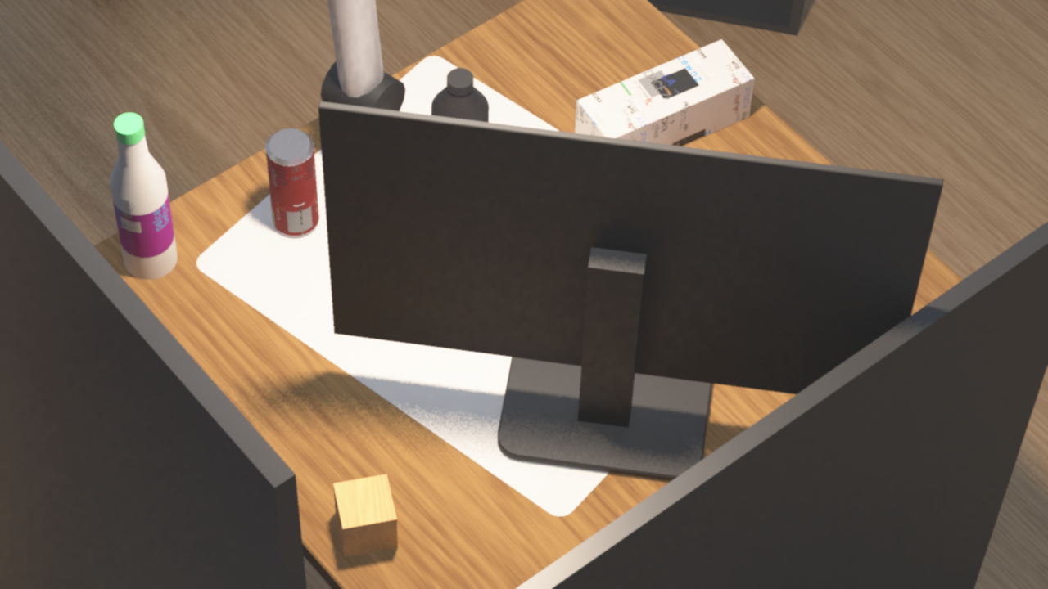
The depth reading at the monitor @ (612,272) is 2.4m.
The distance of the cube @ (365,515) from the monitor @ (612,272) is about 0.4m.
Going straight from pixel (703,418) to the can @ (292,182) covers 0.5m.
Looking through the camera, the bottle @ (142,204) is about 2.6m away.
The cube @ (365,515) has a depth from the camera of 2.5m.
